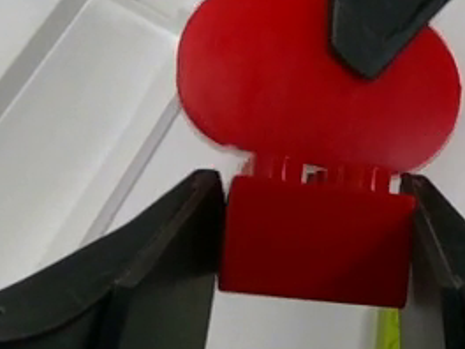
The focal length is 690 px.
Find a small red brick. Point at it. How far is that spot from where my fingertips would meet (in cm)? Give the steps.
Where the fingertips would meet: at (299, 191), depth ≈ 14.9 cm
Small red brick: at (314, 245), depth ≈ 13.1 cm
Forward = object depth - fingertip depth = 13.1 - 14.9 = -1.8 cm
Right of the fingertips ≈ 0.4 cm
Down from the fingertips ≈ 0.8 cm
Total distance = √(forward² + right² + down²) = √((-1.8)² + 0.4² + 0.8²) = 2.0 cm
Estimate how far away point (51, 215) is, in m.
0.361
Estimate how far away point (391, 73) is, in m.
0.148
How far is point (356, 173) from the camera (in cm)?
14.2
